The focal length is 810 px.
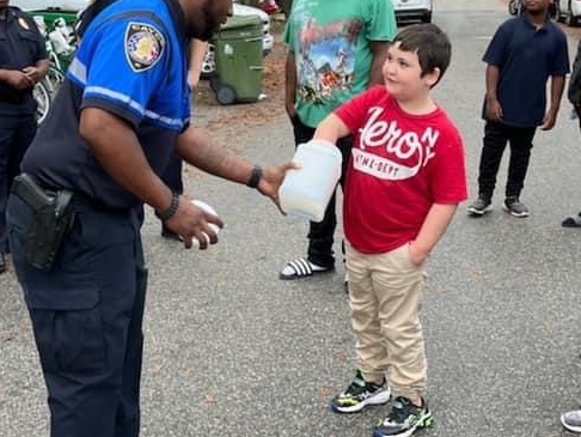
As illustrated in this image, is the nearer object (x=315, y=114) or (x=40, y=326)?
(x=40, y=326)

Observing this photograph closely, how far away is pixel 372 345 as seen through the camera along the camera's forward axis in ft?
11.1

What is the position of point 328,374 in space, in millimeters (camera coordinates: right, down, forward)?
(174, 727, 3783)

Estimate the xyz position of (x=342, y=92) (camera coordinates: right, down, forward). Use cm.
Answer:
(28, -69, 448)

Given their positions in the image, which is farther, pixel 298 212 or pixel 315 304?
pixel 315 304

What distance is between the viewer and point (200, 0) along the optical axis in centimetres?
226

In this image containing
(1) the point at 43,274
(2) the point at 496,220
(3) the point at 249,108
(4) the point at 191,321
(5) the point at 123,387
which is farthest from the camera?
(3) the point at 249,108

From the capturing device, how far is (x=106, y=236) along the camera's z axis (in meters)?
2.29

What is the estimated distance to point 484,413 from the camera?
345 cm

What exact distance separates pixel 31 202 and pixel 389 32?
8.80ft

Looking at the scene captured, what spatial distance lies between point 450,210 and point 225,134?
6998 millimetres

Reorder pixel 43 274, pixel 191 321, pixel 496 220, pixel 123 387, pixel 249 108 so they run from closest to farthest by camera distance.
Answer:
pixel 43 274 < pixel 123 387 < pixel 191 321 < pixel 496 220 < pixel 249 108

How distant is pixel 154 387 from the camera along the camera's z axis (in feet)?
12.0

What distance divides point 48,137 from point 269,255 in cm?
332

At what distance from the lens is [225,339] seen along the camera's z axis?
4166 millimetres

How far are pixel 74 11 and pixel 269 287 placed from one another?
9612mm

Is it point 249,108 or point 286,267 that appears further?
point 249,108

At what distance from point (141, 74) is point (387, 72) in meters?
1.19

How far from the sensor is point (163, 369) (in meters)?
3.83

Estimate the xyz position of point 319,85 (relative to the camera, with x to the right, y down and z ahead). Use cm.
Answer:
(16, -74, 453)

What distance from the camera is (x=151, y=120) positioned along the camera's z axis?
2.20 m

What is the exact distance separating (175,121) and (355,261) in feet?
4.00

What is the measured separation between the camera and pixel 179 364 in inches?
153
